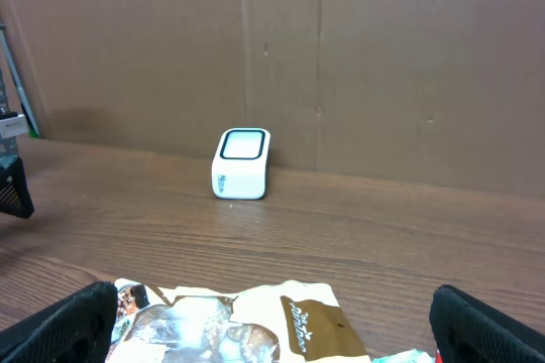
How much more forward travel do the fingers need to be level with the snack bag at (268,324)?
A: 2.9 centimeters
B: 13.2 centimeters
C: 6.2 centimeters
B
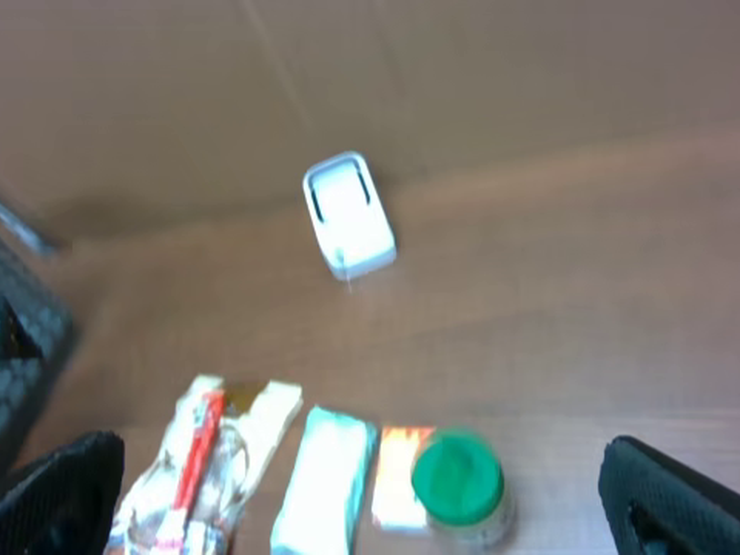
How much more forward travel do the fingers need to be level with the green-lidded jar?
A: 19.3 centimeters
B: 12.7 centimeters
A
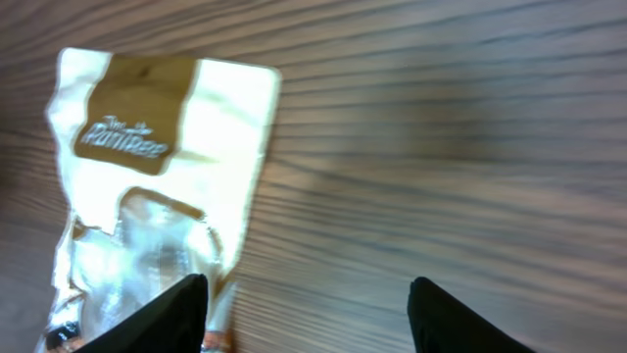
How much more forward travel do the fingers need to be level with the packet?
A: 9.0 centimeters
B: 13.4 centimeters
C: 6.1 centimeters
A
